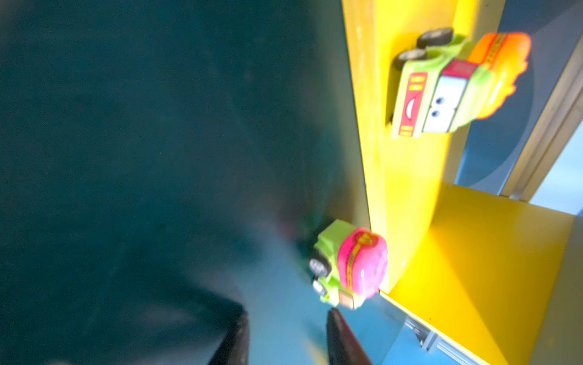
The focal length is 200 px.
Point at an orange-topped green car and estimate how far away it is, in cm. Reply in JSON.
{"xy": [458, 76], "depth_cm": 6.9}
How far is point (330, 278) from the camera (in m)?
0.110
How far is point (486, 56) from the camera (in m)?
0.072
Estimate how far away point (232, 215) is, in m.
0.070
